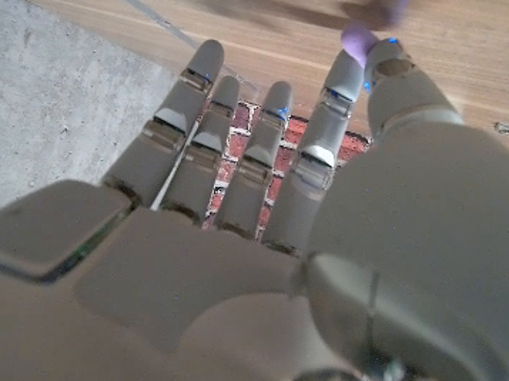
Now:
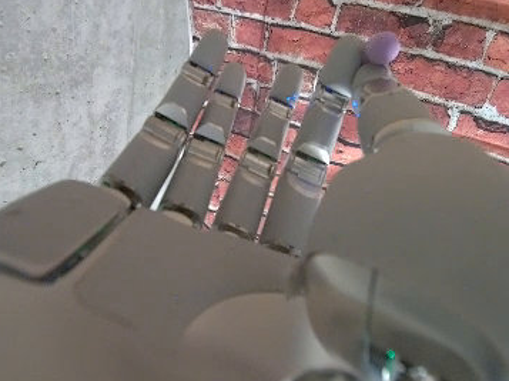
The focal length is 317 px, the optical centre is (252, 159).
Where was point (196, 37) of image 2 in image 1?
hidden
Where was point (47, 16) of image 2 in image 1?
[74, 173]
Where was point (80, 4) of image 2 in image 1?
[105, 161]
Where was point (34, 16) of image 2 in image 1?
[63, 174]
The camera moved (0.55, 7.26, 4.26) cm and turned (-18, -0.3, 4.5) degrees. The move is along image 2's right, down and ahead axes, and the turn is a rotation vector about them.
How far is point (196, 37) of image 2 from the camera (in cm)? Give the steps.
Same point in image 1: hidden, so can't triangulate
Estimated depth ≈ 80.1 cm
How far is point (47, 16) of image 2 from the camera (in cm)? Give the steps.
Same point in image 1: (74, 173)
Lens distortion: small, but non-square pixels can throw off triangulation
Estimated depth ≈ 44.9 cm
